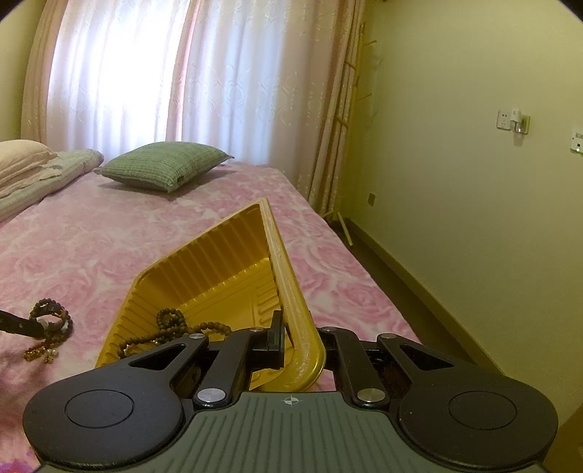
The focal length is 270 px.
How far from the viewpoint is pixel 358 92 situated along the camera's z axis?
1742 mm

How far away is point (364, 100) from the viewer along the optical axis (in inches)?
70.36

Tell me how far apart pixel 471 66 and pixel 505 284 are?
40.30 inches

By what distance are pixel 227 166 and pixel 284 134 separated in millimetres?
731

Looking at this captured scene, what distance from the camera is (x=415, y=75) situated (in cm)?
126.1

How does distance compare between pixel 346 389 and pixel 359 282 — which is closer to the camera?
pixel 346 389

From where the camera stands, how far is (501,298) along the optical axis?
86.8 cm

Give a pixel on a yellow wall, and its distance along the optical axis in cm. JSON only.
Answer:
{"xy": [454, 182], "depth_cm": 112.3}

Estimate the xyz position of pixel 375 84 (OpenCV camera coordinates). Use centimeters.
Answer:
(63.0, -125.3, 170.4)

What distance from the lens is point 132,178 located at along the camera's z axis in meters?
0.796

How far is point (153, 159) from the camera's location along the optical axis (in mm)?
808

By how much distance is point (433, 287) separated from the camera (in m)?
1.296

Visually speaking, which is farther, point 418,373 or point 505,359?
point 505,359

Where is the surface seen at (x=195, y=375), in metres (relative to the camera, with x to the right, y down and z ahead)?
(-0.028, 0.036, 0.071)

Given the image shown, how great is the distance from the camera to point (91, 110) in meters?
1.360

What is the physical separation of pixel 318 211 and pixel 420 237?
0.892 meters

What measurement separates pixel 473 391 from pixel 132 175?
3.262ft

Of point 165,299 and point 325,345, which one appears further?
point 165,299
